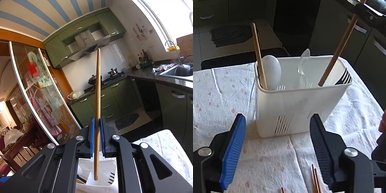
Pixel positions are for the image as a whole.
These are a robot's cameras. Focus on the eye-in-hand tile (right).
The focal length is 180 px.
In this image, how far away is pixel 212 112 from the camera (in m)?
0.365

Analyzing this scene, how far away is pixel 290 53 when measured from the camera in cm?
151.6

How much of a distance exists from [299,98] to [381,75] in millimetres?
615

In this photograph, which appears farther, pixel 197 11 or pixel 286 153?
pixel 197 11

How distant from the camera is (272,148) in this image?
341 millimetres

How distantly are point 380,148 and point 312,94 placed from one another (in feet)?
0.397

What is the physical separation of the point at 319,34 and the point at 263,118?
2.986 ft

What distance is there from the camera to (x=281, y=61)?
0.268 meters

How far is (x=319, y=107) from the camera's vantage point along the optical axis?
29.1 centimetres

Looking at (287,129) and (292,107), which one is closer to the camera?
(292,107)

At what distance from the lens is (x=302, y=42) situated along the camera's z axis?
1.275 meters

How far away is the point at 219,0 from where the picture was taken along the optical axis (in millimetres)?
1467

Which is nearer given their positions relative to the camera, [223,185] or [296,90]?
[223,185]

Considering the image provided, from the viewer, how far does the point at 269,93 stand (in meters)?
0.225

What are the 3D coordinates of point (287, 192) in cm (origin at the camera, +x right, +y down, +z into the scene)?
(-0.1, 17.8, 29.2)

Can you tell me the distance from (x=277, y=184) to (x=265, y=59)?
0.223 metres

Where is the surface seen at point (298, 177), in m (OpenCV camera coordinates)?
(0.019, 0.155, 0.314)
